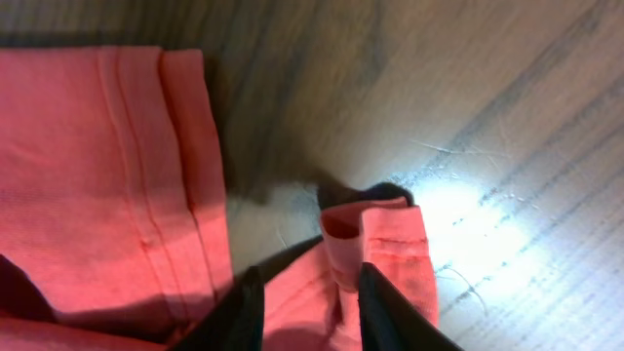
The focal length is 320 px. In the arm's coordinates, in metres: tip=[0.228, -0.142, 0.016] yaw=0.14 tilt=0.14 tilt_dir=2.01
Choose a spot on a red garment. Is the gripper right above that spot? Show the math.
Red garment: at (113, 238)
Going straight down, the gripper lands at: (312, 242)
Gap right in the picture ~ -0.068 m
Gap up in the picture ~ 0.008 m
Picture right, in the arm's axes = (cos(yaw), sin(yaw)) = (cos(0.14), sin(0.14)) = (0.990, 0.140)
Picture up, in the arm's axes = (-sin(yaw), cos(yaw)) = (-0.140, 0.990)
Move = gap right * picture right + gap up * picture up = -0.068 * (0.990, 0.140) + 0.008 * (-0.140, 0.990) = (-0.068, -0.002) m
New position = tip + move = (0.228, -0.142) + (-0.068, -0.002) = (0.160, -0.144) m
Distance to move = sqrt((-0.068)**2 + (-0.002)**2) = 0.068 m
Lined up (within 0.02 m)? 0.068 >= 0.02, so no
